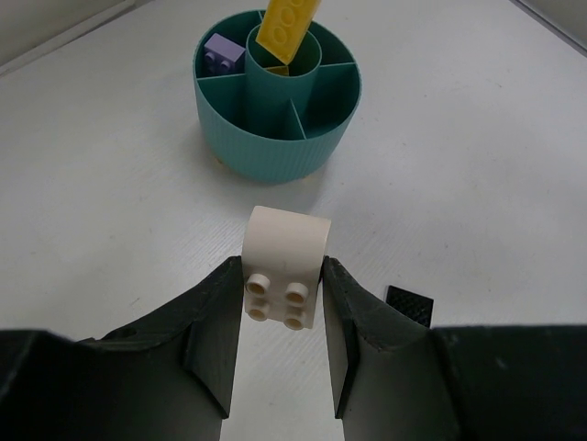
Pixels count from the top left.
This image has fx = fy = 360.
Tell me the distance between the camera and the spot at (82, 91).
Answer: 37.7 cm
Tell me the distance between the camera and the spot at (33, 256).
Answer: 31.1 cm
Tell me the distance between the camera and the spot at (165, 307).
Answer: 9.4 cm
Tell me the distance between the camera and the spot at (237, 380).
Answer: 30.6 cm
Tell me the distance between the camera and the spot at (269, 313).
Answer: 15.1 cm
